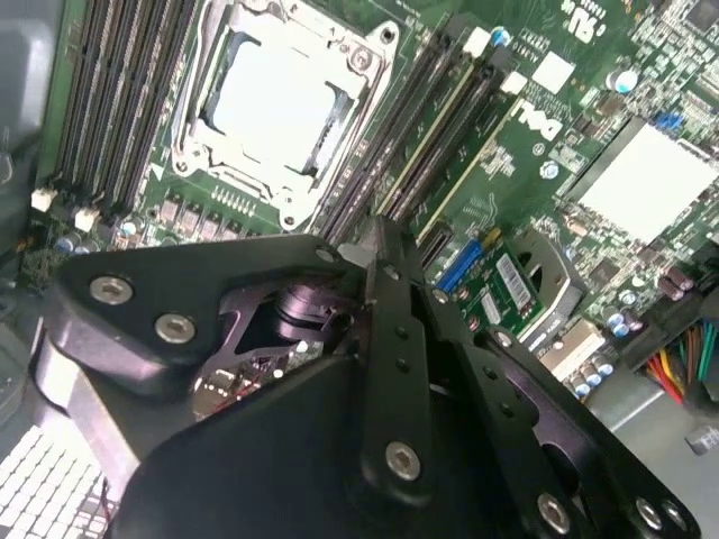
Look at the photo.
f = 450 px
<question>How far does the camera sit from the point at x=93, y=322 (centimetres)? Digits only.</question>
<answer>7</answer>
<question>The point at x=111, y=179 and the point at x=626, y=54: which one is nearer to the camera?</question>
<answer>point at x=626, y=54</answer>
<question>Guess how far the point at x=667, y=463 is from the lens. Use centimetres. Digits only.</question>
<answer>21</answer>
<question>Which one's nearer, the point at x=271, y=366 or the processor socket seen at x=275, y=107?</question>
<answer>processor socket seen at x=275, y=107</answer>
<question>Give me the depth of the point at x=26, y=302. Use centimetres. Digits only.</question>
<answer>25</answer>
